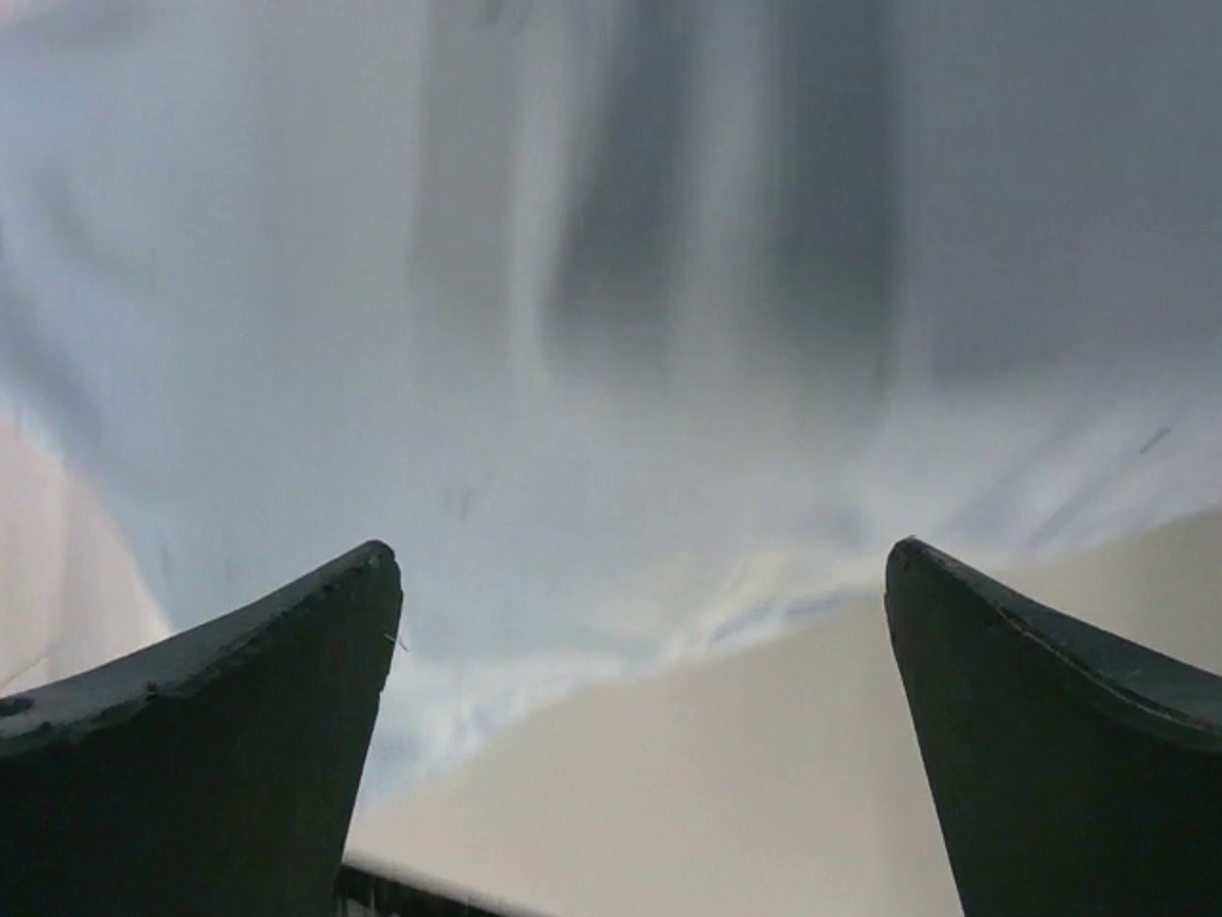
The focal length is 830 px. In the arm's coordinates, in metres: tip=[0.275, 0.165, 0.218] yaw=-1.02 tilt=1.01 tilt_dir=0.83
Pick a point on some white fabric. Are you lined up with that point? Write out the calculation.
White fabric: at (1026, 239)
Where the gripper would land if it went straight down: (853, 532)
Error right in the picture ≈ 0.070 m
Error up in the picture ≈ 0.110 m
Picture right, in the arm's axes = (cos(yaw), sin(yaw)) = (cos(-1.02), sin(-1.02)) = (0.523, -0.852)
Picture up, in the arm's axes = (-sin(yaw), cos(yaw)) = (0.852, 0.523)
Move = error right * picture right + error up * picture up = 0.070 * (0.523, -0.852) + 0.110 * (0.852, 0.523) = (0.130, -0.002) m
Goal = tip + move = (0.275, 0.165) + (0.130, -0.002) = (0.405, 0.163) m
Distance to move = sqrt(0.130^2 + (-0.002)^2) = 0.130 m
Lined up (within 0.02 m)? 0.130 >= 0.02, so no
